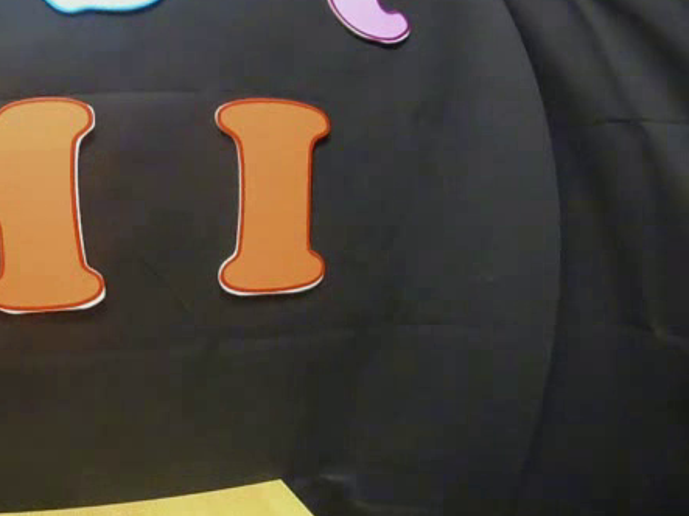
What depth does the camera see the point at (3, 31) at? 0.492 metres.
Looking at this photo, is the point at (234, 432) or the point at (38, 22) farther from where the picture was taken? The point at (234, 432).
How much is the distance from the point at (234, 432) to the point at (314, 275)? 0.298 metres.
I need to know which of the point at (76, 266) and the point at (314, 275) is farther from the camera. The point at (314, 275).
What distance is there between the point at (76, 266) and the point at (304, 291)? 0.329 metres.
Roughly how far is the point at (3, 31) from the point at (258, 89) in the actual scene? 0.359 metres.
Does the gap between the lens and the point at (304, 291) exceed 0.38 metres? Yes.
the point at (258, 89) further than 0.3 metres from cam Yes.
